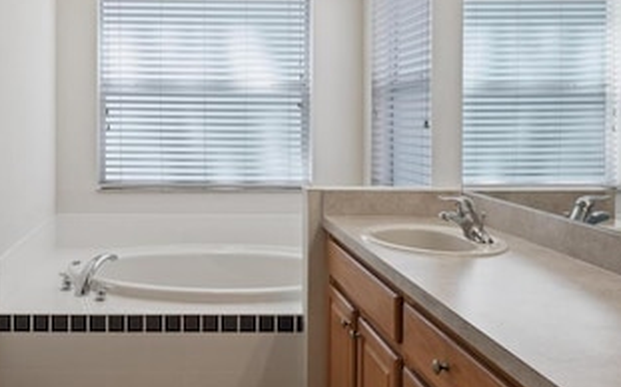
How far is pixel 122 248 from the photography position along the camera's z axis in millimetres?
3359

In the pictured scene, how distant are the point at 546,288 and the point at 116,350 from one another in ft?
5.38

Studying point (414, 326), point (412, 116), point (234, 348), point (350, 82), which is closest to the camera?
point (414, 326)

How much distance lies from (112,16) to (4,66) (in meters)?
1.13

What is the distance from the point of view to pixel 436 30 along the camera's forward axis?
2634mm

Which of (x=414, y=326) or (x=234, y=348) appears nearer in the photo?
(x=414, y=326)

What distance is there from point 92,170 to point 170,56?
83cm

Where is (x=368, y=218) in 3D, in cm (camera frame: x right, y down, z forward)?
(21, 9, 238)

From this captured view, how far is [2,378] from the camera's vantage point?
2.33 meters

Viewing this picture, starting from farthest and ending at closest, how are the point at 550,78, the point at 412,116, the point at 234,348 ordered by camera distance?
1. the point at 412,116
2. the point at 234,348
3. the point at 550,78

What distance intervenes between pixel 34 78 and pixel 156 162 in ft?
3.05

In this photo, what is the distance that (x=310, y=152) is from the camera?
361cm

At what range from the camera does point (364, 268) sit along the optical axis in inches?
76.3

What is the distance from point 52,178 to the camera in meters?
3.22

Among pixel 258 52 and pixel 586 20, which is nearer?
pixel 586 20

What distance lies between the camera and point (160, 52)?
3.36m

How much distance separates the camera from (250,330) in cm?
249

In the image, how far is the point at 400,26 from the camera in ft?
10.1

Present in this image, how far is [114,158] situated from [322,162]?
1.26m

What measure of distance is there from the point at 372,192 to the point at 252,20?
1.55m

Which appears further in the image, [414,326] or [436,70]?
[436,70]

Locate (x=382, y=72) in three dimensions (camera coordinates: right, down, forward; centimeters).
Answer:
(38, -68, 334)

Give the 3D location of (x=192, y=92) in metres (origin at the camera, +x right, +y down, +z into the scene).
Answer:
(-0.71, -0.61, 3.44)
